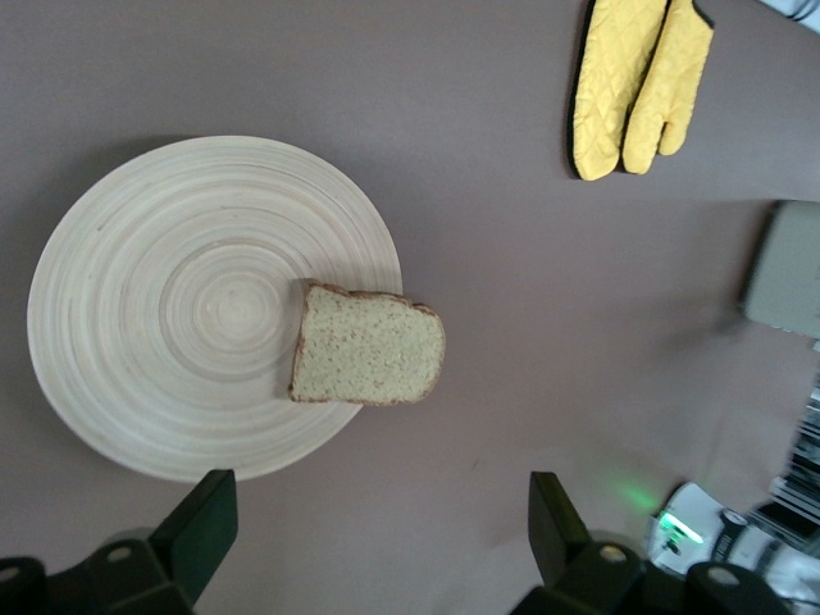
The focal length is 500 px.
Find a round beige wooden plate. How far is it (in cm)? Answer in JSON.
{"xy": [167, 297], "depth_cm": 41.1}
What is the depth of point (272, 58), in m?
0.409
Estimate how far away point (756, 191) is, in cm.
93.5
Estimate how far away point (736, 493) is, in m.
1.387
